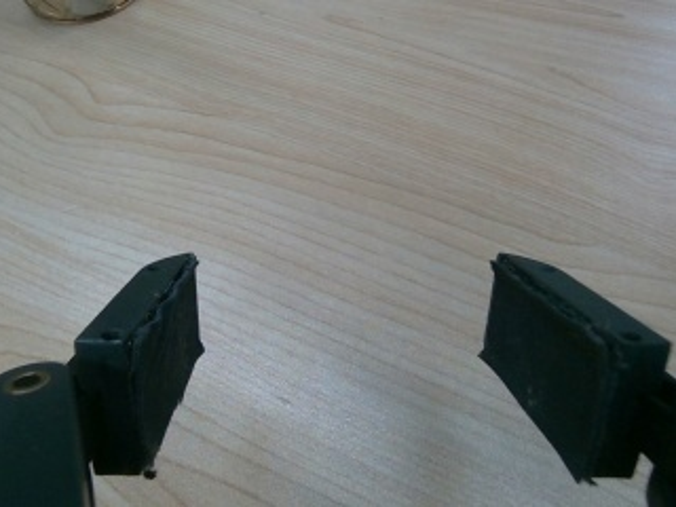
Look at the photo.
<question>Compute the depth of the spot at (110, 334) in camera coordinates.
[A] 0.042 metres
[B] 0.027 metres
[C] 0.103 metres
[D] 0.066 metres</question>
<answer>D</answer>
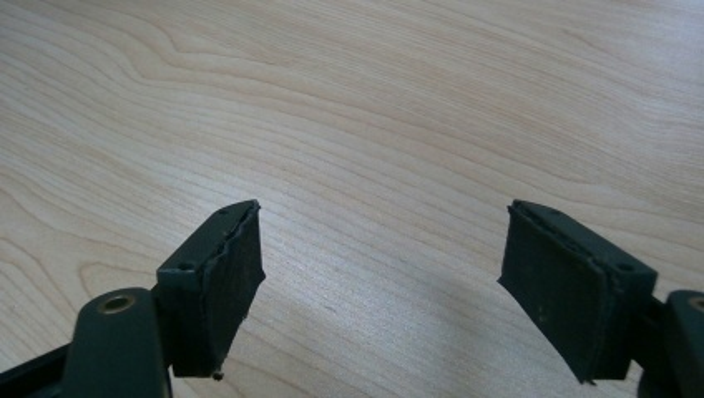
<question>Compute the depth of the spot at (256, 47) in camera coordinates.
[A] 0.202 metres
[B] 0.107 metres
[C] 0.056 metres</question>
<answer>A</answer>
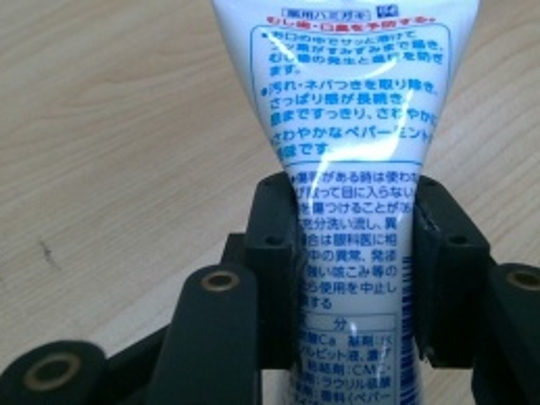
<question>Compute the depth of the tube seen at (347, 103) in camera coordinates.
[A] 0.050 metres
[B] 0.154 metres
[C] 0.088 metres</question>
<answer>C</answer>
